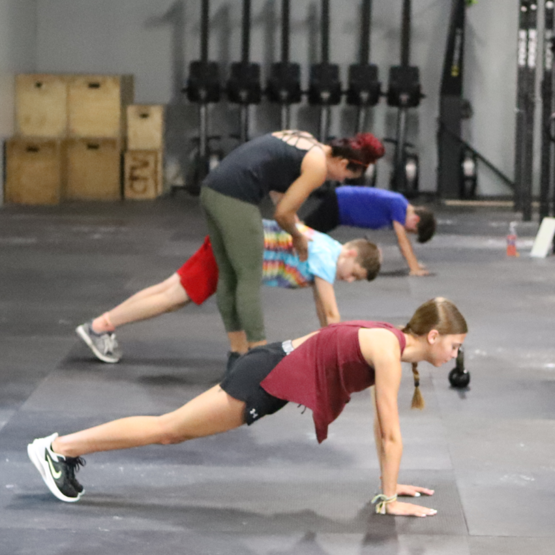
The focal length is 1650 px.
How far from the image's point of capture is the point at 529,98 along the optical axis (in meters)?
16.3

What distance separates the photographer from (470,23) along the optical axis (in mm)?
19303

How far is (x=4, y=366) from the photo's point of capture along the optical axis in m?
8.66

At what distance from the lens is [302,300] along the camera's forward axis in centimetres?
1137

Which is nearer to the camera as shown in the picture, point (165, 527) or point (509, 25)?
point (165, 527)

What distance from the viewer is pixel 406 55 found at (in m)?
18.6

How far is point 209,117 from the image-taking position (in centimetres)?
1940

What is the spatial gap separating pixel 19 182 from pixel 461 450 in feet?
38.0

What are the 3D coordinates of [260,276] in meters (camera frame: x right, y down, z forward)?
(-0.08, 0.00, 8.15)

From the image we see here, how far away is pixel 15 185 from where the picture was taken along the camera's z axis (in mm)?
17732

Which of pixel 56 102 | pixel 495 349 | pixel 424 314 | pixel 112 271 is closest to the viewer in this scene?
pixel 424 314

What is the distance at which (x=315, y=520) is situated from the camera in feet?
18.8

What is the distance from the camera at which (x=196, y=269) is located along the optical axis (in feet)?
28.0

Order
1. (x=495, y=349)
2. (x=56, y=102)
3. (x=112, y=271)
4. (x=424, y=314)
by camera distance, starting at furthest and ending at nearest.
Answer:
(x=56, y=102)
(x=112, y=271)
(x=495, y=349)
(x=424, y=314)

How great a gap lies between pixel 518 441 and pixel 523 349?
2371mm

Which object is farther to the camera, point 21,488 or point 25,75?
point 25,75

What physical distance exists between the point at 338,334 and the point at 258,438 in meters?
1.81

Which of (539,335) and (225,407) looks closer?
(225,407)

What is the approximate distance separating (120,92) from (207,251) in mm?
10248

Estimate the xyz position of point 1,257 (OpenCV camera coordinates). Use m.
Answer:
(-2.20, -0.16, 13.29)

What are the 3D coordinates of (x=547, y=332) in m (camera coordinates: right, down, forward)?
(1.63, 0.33, 9.93)

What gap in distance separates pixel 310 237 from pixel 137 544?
3184mm

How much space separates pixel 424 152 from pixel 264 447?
12.9m
